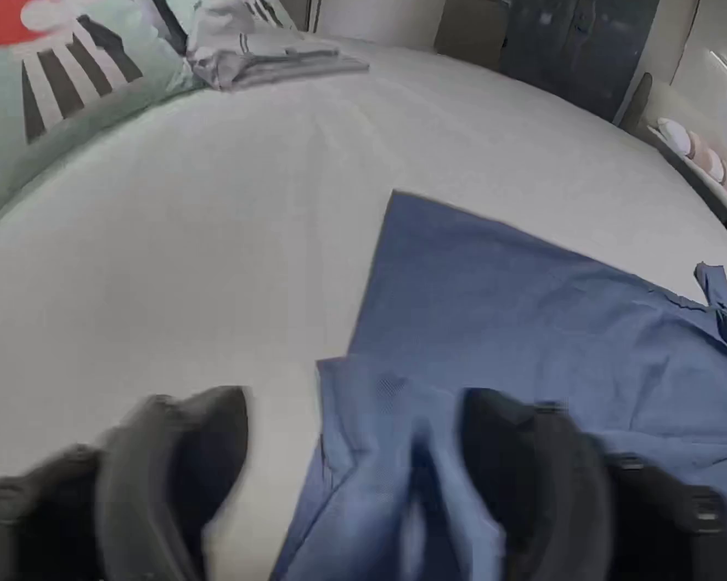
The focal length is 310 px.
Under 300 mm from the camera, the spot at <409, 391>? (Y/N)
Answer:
Y.
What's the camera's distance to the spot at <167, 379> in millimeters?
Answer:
Depth: 139 mm.
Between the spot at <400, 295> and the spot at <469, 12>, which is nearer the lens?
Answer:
The spot at <400, 295> is nearer.
